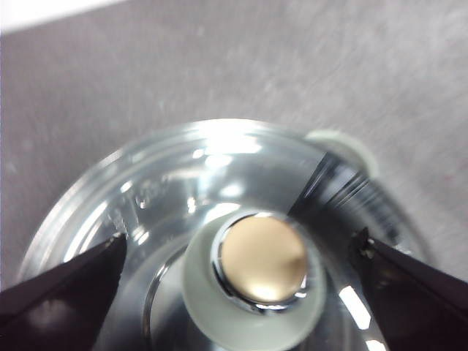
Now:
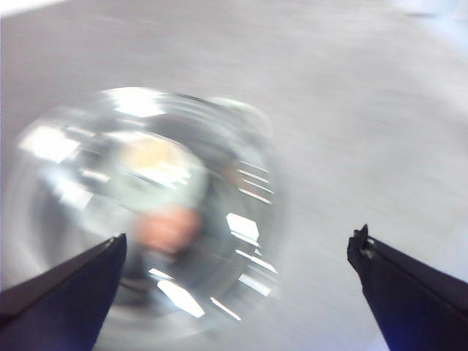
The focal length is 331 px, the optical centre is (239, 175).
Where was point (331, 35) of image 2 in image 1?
[440, 48]
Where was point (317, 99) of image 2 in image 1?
[434, 129]
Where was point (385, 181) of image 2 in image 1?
out of view
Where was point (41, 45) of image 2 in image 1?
[104, 63]
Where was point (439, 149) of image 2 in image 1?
out of view
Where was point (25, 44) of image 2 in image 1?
[87, 62]
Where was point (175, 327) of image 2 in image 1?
on the gripper
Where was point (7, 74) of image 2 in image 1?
[65, 96]
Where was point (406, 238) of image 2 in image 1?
out of view
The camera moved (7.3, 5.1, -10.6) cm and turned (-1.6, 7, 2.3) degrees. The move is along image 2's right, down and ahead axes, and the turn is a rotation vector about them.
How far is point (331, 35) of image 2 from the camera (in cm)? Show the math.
Match in image 1: (440, 48)
Lens distortion: small
Without the rotation = (440, 48) rotated by (1.6, -7, -2.3) degrees = (385, 39)
Shift in x = 385 - 331 = 54 px
Pixels from centre = 385 - 239 = 146 px
Depth = (focal length * move right - pixels from centre * move ahead) / shift = (331 * 7.3 - 146 * (-10.6)) / 54 = (2416.3 - (-1547.6)) / 54 = 3963.9 / 54 = 73.4 cm
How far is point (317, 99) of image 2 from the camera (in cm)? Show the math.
Match in image 1: (434, 129)
Lens distortion: small
Without the rotation = (434, 129) rotated by (1.6, -7, -2.3) degrees = (382, 116)
Shift in x = 382 - 317 = 65 px
Pixels from centre = 382 - 239 = 143 px
Depth = (focal length * move right - pixels from centre * move ahead) / shift = (331 * 7.3 - 143 * (-10.6)) / 65 = (2416.3 - (-1515.8)) / 65 = 3932.1 / 65 = 60.5 cm
